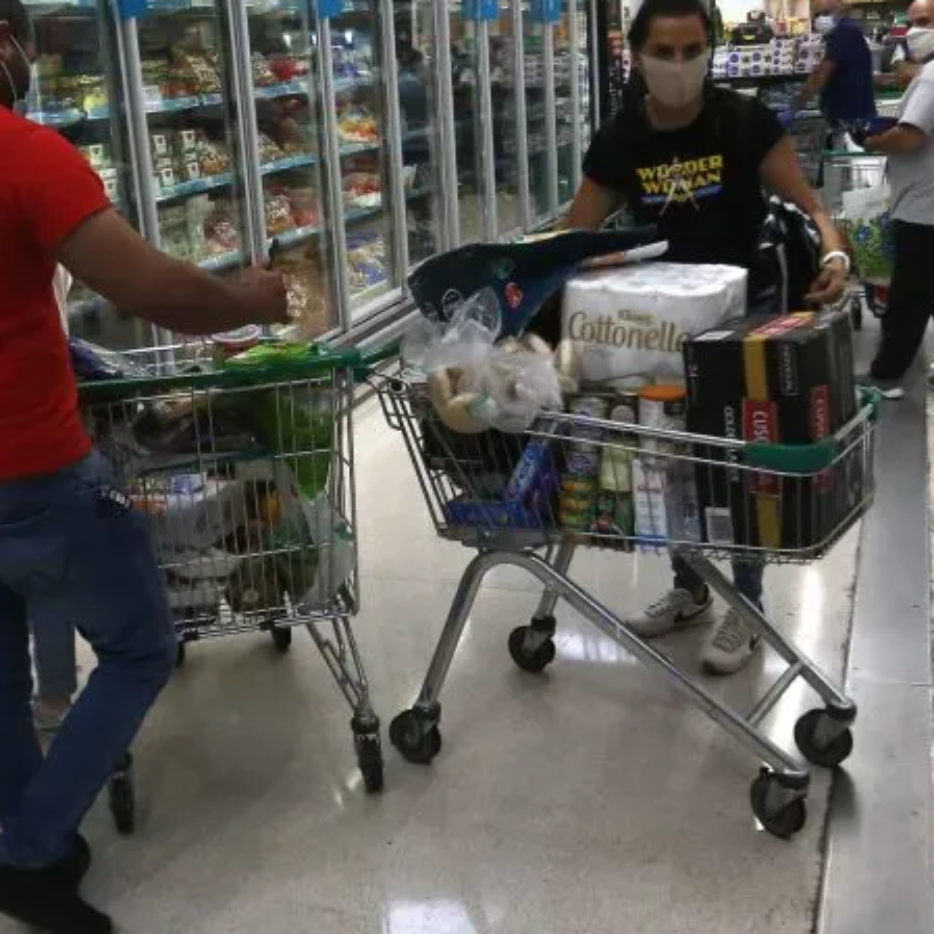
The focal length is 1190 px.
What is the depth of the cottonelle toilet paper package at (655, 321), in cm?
228.9
